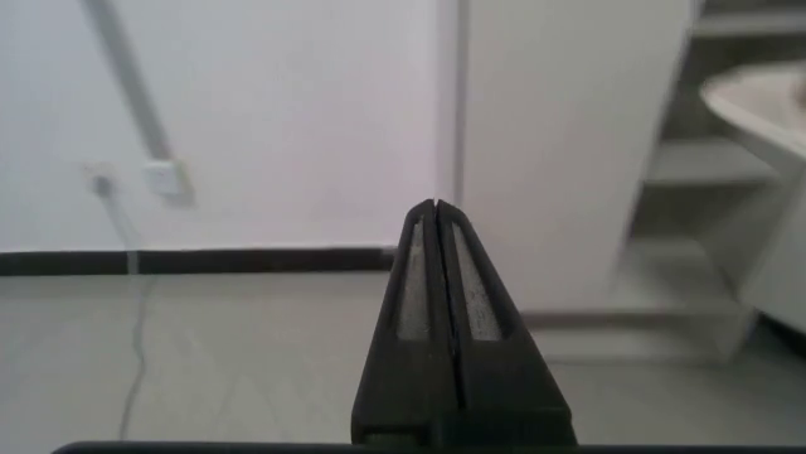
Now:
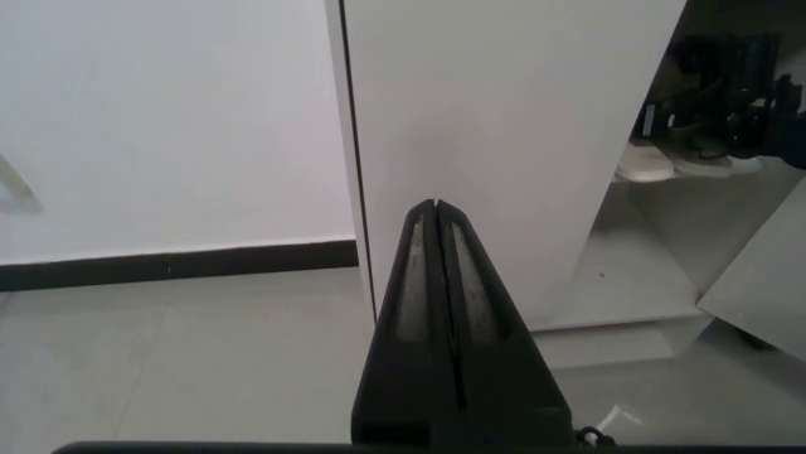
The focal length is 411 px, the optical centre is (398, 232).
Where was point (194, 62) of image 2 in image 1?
[330, 100]
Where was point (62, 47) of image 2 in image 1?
[245, 88]
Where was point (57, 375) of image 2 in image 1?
[190, 336]
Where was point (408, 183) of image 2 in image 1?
[493, 168]
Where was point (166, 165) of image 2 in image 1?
[294, 176]
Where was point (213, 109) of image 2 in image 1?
[337, 134]
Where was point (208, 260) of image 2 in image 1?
[309, 257]
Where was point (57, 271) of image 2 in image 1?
[193, 259]
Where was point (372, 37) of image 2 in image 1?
[481, 70]
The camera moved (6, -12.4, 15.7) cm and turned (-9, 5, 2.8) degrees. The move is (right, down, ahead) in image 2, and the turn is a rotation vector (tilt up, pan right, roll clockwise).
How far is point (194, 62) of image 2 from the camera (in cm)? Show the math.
Match in image 1: (330, 100)
Lens distortion: small
Without the rotation = (330, 100) rotated by (9, -5, -2.8) degrees = (278, 26)
Parallax in x = 278 - 194 = 84 px
Pixels from centre = 278 - 398 = -120 px
Depth = (focal length × move right - pixels from centre × move ahead) / parallax = (411 × 6 - (-120) × 15.7) / 84 = (2466 - (-1884)) / 84 = 4350 / 84 = 51.8 cm
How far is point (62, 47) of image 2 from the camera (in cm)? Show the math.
Match in image 1: (245, 88)
Lens distortion: small
Without the rotation = (245, 88) rotated by (9, -5, -2.8) degrees = (180, 13)
Parallax in x = 180 - 62 = 118 px
Pixels from centre = 180 - 398 = -218 px
Depth = (focal length × move right - pixels from centre × move ahead) / parallax = (411 × 6 - (-218) × 15.7) / 118 = (2466 - (-3422.6)) / 118 = 5888.6 / 118 = 49.9 cm
